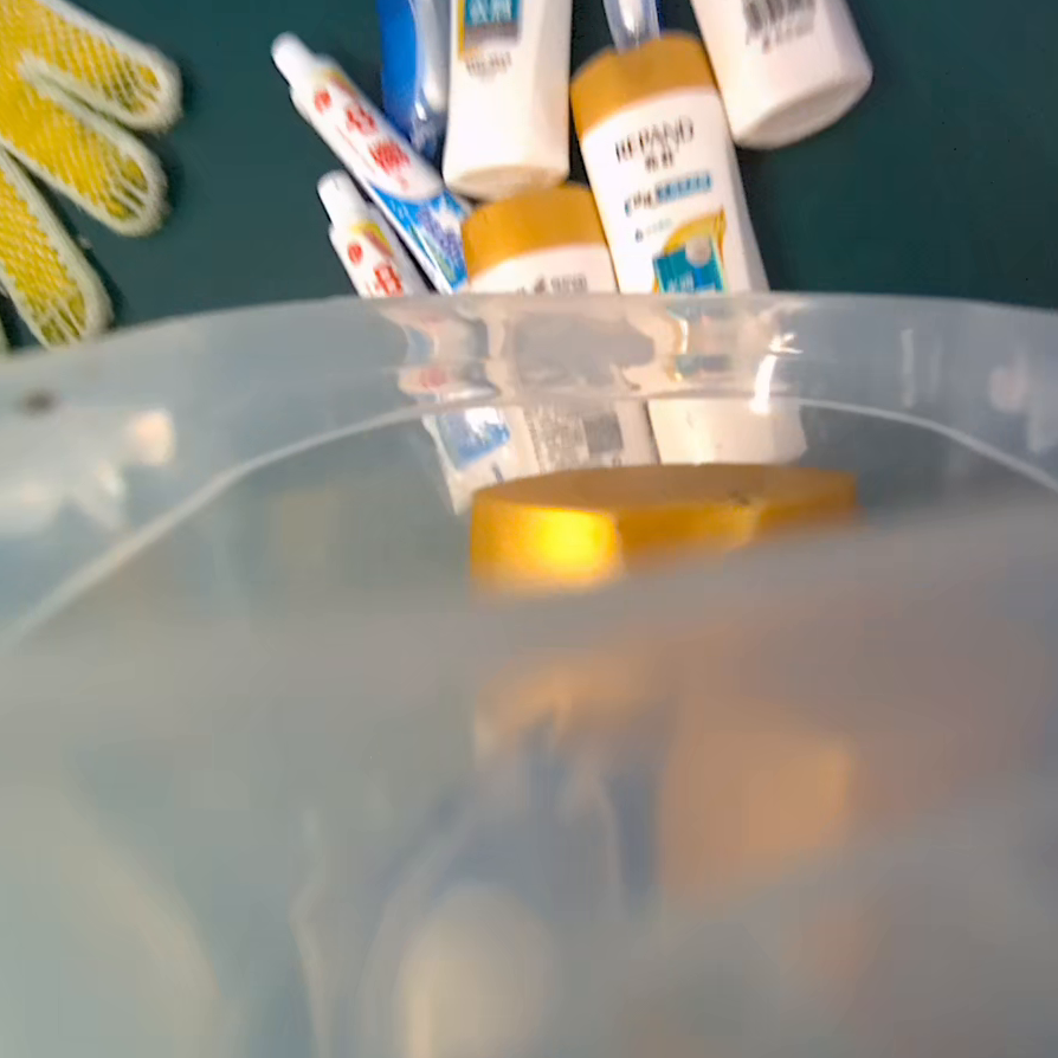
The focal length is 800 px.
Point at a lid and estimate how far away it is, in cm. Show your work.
Pixel: (624, 77)
Edges: (571, 100), (707, 55)
Size in the image = √((707 − 571)² + (100 − 55)²) = 143 px
Physical size ≈ 4.1 cm
Depth = focal length × physical size / size in the image = 800 × 4.1 / 143 = 22.9 cm
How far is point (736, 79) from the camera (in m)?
0.22
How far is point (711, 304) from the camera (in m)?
0.22
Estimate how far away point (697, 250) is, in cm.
21.9
